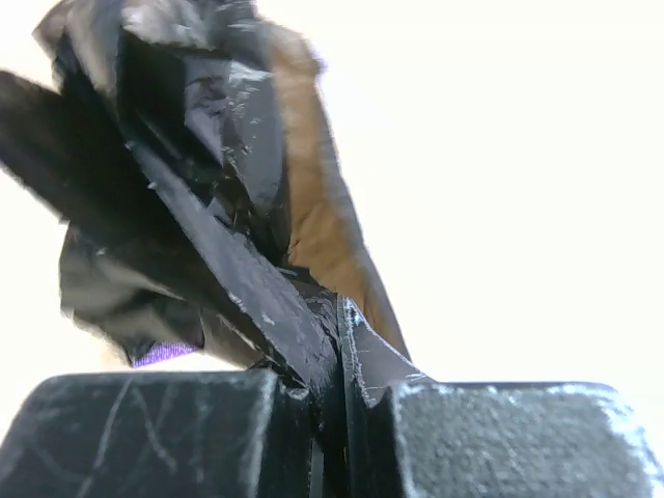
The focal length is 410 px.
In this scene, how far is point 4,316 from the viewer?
338 millimetres

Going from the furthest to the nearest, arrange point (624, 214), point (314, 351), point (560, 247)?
point (560, 247) → point (624, 214) → point (314, 351)

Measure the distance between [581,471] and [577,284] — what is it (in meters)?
0.559

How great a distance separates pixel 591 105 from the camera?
0.469 m

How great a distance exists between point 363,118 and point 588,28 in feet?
1.059

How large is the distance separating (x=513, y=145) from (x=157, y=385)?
0.582 metres

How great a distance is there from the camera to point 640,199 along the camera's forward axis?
1.481ft

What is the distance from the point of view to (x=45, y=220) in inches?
14.95

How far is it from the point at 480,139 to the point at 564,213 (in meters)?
0.150

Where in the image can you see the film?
(209, 157)

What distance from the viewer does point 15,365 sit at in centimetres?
33.2

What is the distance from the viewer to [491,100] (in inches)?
21.54

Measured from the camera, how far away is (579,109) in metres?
0.478

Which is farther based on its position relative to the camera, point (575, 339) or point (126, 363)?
point (575, 339)

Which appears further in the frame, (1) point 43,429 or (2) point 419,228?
(2) point 419,228

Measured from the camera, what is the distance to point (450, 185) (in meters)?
0.604

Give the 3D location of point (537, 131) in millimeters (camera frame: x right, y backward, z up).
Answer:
(251, -514, 157)

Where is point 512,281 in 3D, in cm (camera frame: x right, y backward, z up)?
(23.9, -56.6, -3.7)
